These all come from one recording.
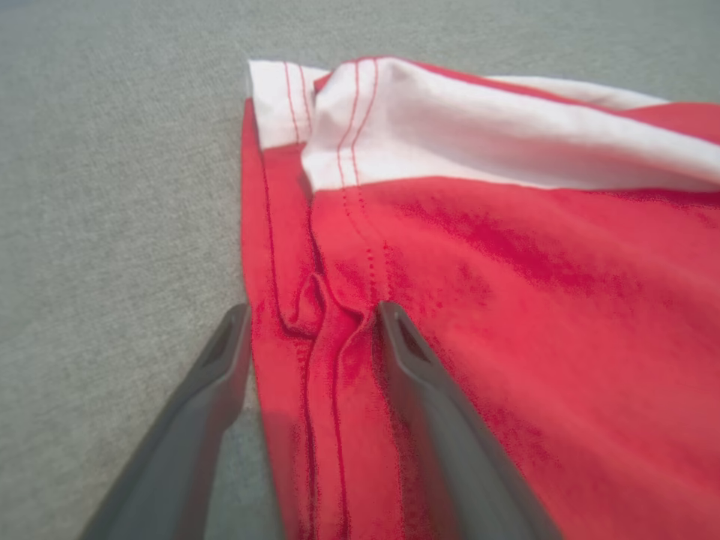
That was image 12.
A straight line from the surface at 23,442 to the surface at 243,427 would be 52 mm long.
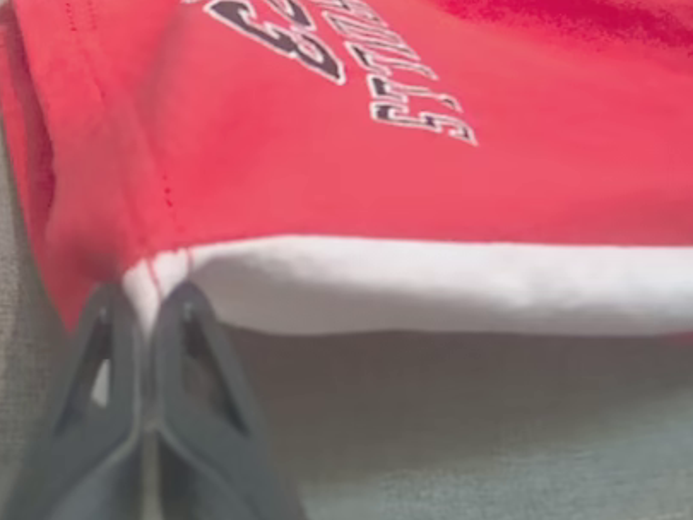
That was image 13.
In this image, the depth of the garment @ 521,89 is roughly 215 mm.
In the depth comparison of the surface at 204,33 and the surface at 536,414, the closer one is the surface at 204,33.
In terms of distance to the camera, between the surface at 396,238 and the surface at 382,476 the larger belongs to the surface at 382,476.
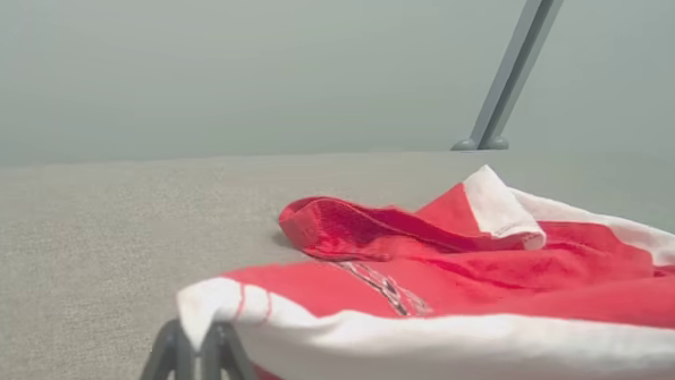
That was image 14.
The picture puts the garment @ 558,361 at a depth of 159 mm.
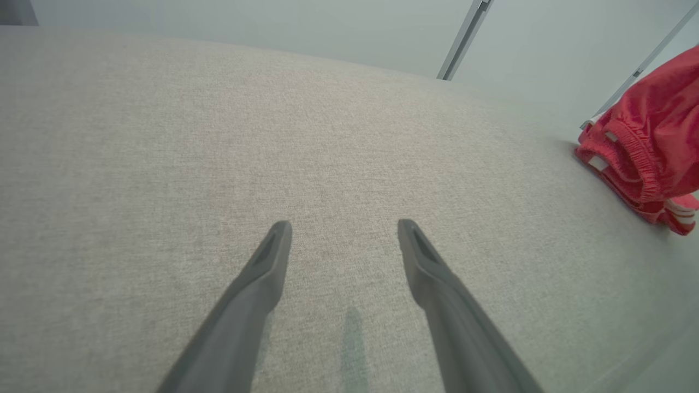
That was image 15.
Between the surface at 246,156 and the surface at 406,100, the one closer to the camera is the surface at 246,156.
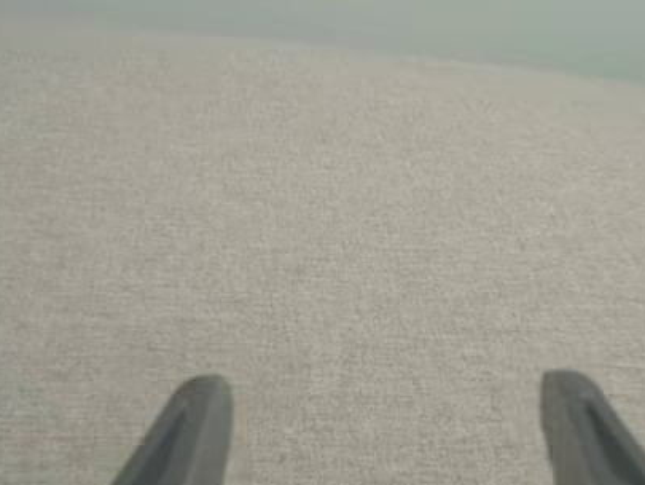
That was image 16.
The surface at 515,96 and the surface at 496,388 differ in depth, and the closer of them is the surface at 496,388.
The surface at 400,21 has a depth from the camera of 775 mm.
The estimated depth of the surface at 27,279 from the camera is 246 mm.
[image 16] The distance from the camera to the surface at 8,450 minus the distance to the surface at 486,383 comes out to -35 mm.
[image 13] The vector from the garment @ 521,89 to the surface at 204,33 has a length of 85 mm.
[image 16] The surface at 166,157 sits 317 mm from the camera.
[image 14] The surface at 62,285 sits 266 mm from the camera.
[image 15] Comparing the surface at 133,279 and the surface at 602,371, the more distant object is the surface at 602,371.
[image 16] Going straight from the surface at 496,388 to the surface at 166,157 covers 161 mm.
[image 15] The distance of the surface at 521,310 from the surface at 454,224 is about 72 mm.
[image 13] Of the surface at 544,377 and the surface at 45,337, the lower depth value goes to the surface at 45,337.
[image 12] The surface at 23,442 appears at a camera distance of 76 mm.
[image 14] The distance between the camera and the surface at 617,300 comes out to 185 mm.
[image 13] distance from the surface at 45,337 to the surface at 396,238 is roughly 77 mm
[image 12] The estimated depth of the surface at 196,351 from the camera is 94 mm.
